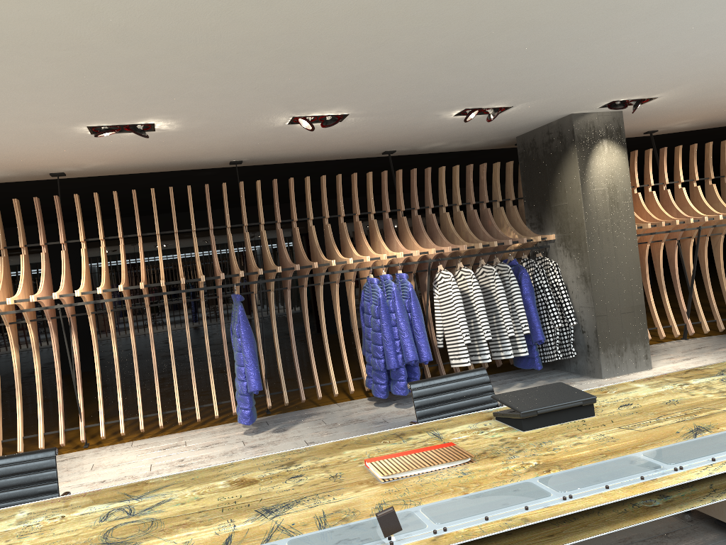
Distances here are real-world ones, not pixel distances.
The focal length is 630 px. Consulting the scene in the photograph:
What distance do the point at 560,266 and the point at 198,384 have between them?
5.41 m

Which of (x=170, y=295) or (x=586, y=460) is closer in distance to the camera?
(x=586, y=460)

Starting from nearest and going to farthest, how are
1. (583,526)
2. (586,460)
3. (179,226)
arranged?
(583,526) < (586,460) < (179,226)

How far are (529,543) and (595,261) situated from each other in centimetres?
520

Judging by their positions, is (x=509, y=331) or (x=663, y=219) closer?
(x=509, y=331)

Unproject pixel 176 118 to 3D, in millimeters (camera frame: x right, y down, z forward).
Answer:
(-1441, -1105, 4867)

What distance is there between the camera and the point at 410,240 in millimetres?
7203

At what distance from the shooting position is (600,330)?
6.55 metres

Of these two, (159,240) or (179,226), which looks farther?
(179,226)

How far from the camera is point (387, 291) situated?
6.40 m

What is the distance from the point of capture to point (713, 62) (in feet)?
16.6

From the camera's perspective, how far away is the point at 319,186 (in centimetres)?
1128

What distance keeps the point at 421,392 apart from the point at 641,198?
6.03 meters

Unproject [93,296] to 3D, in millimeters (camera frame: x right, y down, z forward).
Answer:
(-5422, 711, 12667)

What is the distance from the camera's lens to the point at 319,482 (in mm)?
2265

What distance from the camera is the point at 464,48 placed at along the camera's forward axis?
13.0 feet

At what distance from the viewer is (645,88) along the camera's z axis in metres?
5.74

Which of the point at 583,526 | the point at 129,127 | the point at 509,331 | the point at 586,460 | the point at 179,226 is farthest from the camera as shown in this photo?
the point at 179,226

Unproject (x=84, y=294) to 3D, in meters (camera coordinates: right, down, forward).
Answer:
(-2.64, 0.31, 5.96)

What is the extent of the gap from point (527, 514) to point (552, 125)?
18.9 ft

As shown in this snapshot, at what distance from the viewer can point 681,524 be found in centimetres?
320

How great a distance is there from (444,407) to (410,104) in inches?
114

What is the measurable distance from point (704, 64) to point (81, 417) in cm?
645
